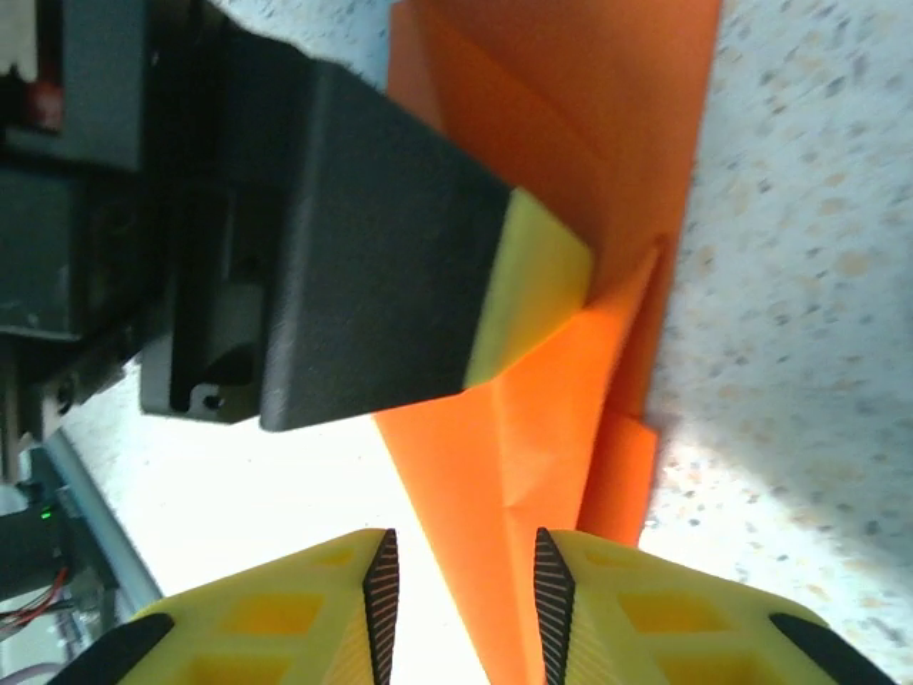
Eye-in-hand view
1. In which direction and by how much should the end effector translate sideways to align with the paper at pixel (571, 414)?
About 2.5 cm right.
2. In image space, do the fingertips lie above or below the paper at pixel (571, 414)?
In the picture, the fingertips are below the paper at pixel (571, 414).
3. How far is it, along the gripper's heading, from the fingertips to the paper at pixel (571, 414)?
4.2 cm or so.
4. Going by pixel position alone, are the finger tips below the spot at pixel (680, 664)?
No.
